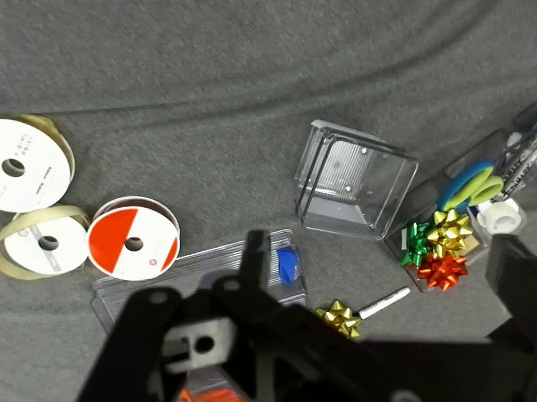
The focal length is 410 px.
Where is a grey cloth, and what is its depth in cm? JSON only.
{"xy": [183, 87], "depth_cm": 43.4}
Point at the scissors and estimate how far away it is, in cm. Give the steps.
Location: (476, 186)
Edges: (438, 207), (492, 175)
Apparent size = sqrt((492 - 438)^2 + (207 - 175)^2) = 63 px
Actual size ≈ 7.7 cm
Depth = focal length * actual size / apparent size = 410 * 7.7 / 63 = 50.1 cm
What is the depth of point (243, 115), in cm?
46.3
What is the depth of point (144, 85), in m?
0.42
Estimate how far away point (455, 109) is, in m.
0.53
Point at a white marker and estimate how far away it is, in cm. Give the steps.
Location: (370, 310)
Edges: (360, 316), (409, 288)
Apparent size = sqrt((409 - 360)^2 + (316 - 288)^2) = 56 px
Actual size ≈ 9.2 cm
Depth = focal length * actual size / apparent size = 410 * 9.2 / 56 = 67.4 cm
